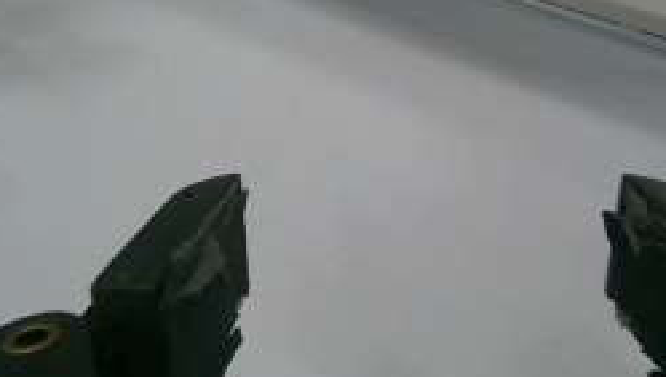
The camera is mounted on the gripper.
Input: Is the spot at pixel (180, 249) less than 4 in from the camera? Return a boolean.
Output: True
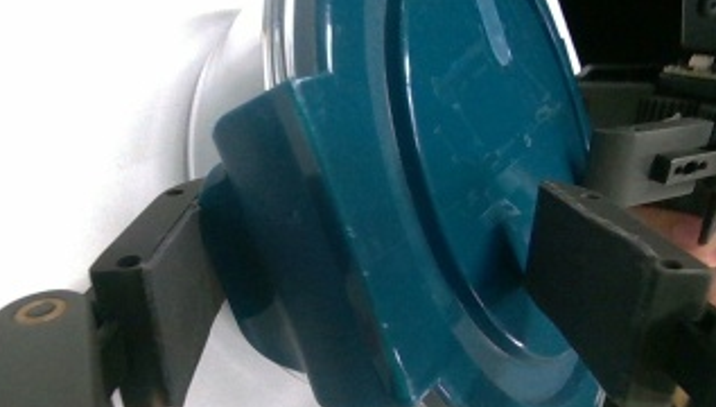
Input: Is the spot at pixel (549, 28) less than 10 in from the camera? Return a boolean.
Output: True
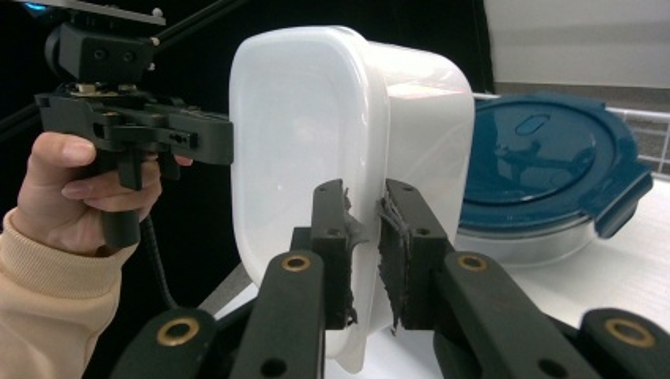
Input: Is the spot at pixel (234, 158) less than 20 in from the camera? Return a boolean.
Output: True
